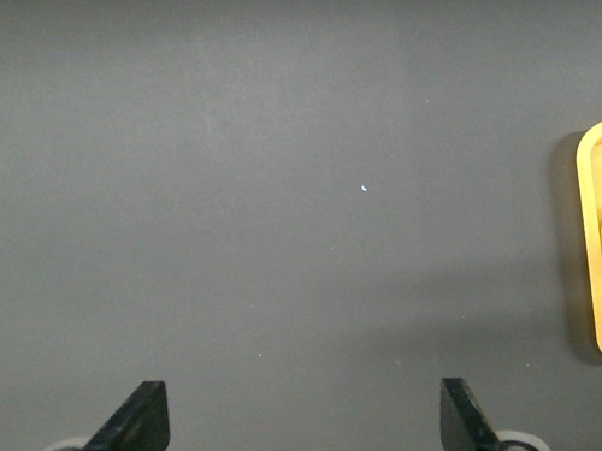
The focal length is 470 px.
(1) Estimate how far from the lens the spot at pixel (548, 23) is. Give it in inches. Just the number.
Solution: 19
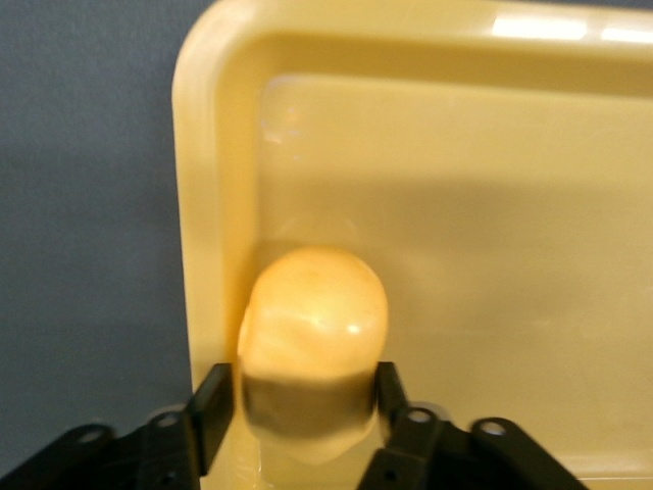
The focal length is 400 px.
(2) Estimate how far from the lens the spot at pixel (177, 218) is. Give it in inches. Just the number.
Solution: 7
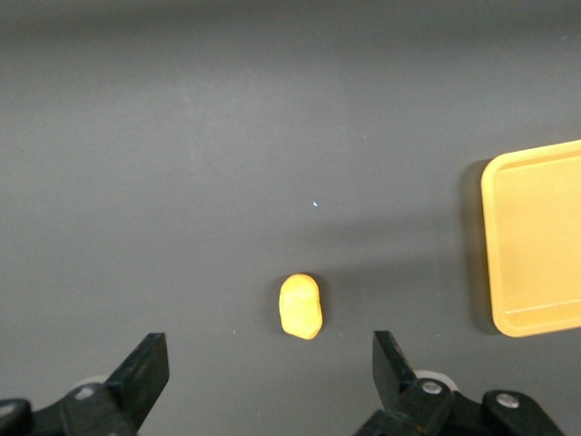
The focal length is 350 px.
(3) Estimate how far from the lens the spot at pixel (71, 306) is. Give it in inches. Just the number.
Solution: 20
